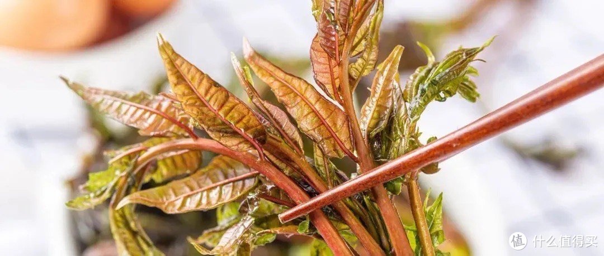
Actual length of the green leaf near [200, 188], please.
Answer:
2 in
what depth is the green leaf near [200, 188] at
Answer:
10 in
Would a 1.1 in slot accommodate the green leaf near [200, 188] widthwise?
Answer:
yes
